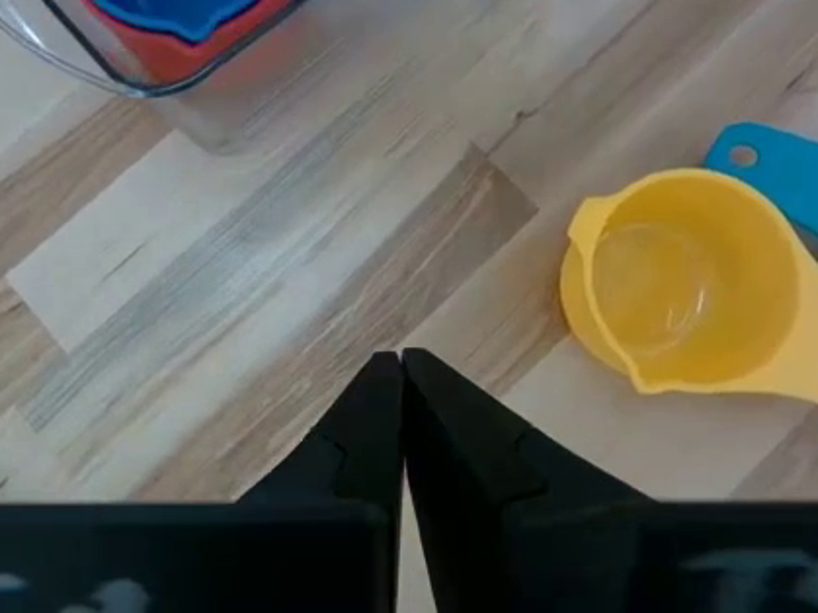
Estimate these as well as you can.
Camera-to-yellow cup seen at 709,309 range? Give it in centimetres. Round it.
25
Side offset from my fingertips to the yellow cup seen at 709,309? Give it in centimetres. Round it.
right by 14
